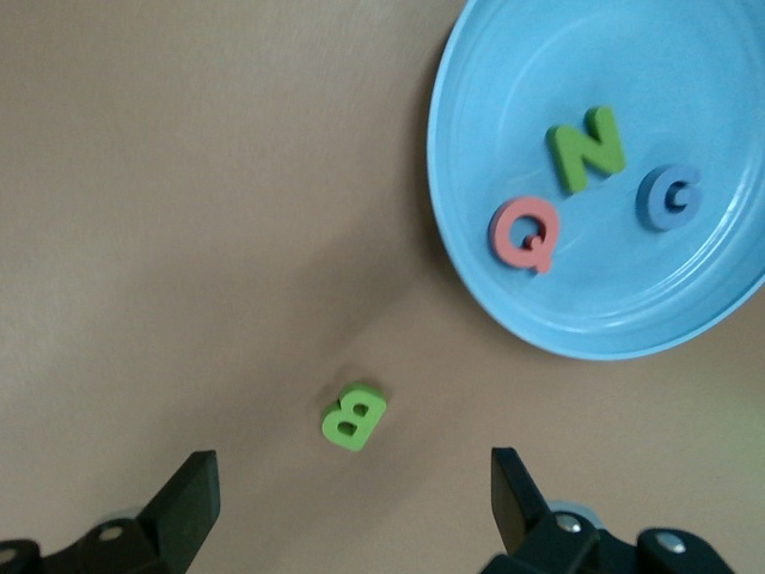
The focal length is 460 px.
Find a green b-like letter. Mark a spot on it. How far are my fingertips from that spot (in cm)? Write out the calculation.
Where the fingertips would meet: at (354, 457), depth ~ 16.4 cm
Green b-like letter: at (349, 421), depth ~ 22.7 cm
Ahead = object depth - fingertip depth = 22.7 - 16.4 = 6.3 cm
Right of the fingertips ~ -0.7 cm
Down from the fingertips ~ 0.5 cm
Total distance = sqrt(ahead**2 + right**2 + down**2) = sqrt(6.3**2 + (-0.7)**2 + 0.5**2) = 6.4 cm
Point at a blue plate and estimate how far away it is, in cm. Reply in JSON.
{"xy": [630, 289], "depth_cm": 23.8}
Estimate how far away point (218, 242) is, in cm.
20.2
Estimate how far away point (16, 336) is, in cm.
19.7
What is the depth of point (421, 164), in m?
0.209
